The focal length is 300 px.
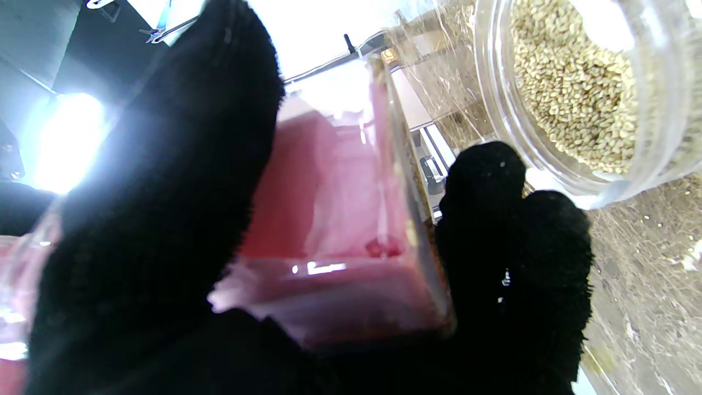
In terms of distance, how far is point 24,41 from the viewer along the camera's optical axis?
2276 mm

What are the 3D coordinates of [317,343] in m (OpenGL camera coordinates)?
(-0.010, -0.038, -0.080)

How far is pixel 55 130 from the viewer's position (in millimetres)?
2389

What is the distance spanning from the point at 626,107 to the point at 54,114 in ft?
11.466

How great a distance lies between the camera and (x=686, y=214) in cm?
16.3

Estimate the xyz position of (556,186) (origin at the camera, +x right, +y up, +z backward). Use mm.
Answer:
(76, 6, -112)

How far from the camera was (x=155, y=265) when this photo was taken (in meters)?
0.051

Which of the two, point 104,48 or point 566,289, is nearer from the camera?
point 566,289

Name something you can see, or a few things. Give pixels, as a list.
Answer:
- squarish clear pink vessel (340, 219)

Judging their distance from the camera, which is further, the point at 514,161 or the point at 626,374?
the point at 626,374

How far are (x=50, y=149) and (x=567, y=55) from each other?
335.9 centimetres

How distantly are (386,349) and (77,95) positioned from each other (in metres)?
3.723

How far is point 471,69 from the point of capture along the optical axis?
35.1 cm

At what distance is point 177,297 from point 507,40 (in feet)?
0.494

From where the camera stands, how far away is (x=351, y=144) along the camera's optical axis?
83 millimetres

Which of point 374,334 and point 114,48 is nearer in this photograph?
point 374,334

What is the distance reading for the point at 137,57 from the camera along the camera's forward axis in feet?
8.772

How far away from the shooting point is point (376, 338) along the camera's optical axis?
0.259 ft
